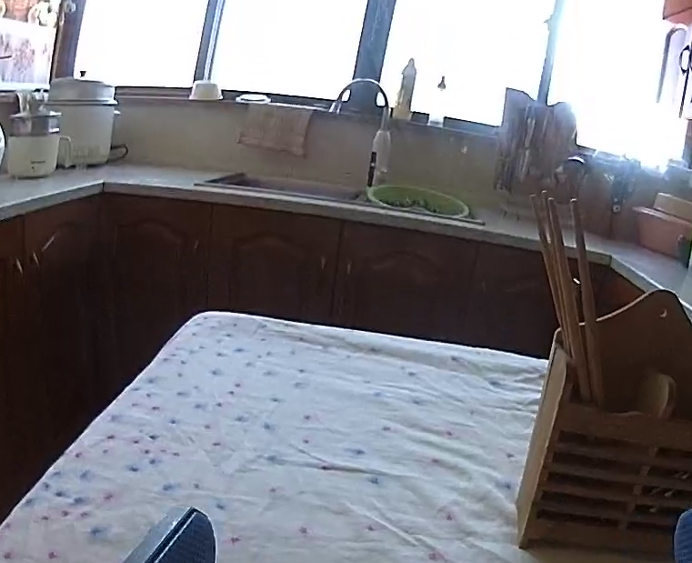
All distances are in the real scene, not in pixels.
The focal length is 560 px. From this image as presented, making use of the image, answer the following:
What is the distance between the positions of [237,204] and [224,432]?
1070 mm

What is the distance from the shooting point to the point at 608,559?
32.4 cm

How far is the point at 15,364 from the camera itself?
1.162m

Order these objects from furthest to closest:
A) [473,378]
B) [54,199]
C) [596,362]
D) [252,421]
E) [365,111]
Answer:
1. [365,111]
2. [54,199]
3. [473,378]
4. [252,421]
5. [596,362]

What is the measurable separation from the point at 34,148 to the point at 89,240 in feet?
1.075

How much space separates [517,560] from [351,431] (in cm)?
19.0

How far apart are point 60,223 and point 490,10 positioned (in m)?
1.653

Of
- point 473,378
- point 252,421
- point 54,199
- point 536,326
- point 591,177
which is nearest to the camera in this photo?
point 252,421

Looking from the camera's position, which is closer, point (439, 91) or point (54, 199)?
point (54, 199)

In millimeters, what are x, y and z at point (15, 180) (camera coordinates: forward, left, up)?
(1362, 931, 301)

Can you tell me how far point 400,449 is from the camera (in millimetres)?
453

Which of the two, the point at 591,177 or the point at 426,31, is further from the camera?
the point at 426,31

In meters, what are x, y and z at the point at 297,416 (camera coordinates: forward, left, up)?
(0.492, 0.045, -0.119)

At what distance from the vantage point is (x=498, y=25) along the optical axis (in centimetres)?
194.2

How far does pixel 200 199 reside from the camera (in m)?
1.455

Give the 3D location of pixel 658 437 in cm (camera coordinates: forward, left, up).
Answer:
(30.2, -19.4, -9.5)

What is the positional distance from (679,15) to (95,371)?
7.438ft

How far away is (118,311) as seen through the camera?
156.2cm

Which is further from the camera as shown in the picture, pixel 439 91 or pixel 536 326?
pixel 439 91

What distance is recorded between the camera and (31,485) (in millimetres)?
1233

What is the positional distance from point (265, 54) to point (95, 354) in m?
1.271

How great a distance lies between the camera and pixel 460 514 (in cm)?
37.2

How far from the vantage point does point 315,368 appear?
59.3cm
